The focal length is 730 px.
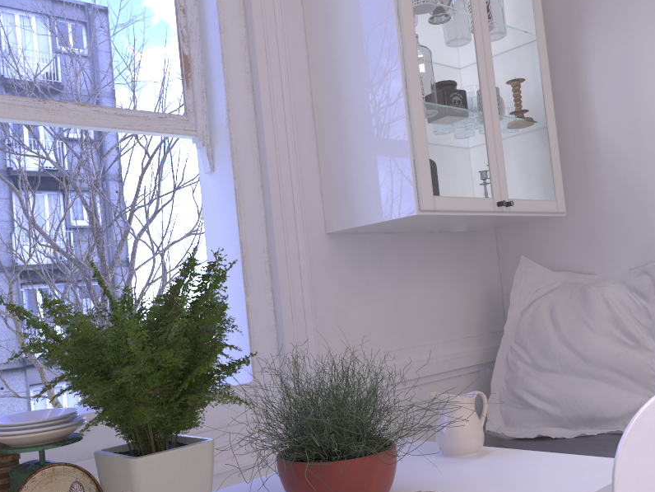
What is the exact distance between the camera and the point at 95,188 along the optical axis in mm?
3506

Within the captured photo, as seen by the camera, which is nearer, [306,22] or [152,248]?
[306,22]

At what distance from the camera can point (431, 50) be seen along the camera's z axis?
2190 millimetres

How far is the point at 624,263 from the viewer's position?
102 inches

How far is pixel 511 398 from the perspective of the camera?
2.60m

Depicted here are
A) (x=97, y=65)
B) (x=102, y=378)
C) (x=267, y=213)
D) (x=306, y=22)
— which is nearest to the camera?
(x=102, y=378)

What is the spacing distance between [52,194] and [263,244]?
3.47 metres

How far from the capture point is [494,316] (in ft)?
9.57

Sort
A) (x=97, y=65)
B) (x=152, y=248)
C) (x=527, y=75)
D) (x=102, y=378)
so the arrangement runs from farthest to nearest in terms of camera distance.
(x=152, y=248), (x=527, y=75), (x=97, y=65), (x=102, y=378)

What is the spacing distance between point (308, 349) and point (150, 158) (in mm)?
1624

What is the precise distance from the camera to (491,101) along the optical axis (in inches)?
93.4

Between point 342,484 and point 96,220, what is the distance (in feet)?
8.70

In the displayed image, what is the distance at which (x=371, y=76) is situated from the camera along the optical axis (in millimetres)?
2183

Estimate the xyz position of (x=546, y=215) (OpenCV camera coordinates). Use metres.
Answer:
(0.76, -0.11, 2.54)

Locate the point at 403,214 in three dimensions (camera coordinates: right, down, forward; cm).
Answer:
(22, -9, 210)

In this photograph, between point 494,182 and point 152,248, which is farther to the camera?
point 152,248

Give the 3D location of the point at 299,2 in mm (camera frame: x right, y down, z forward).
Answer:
(-92, -788, 2395)

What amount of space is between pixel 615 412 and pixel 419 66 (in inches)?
51.1

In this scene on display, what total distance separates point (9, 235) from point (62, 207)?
0.43 m

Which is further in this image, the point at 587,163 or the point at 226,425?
the point at 587,163

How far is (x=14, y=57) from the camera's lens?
1.89m

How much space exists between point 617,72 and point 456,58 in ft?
2.34

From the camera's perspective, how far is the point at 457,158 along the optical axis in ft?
7.26
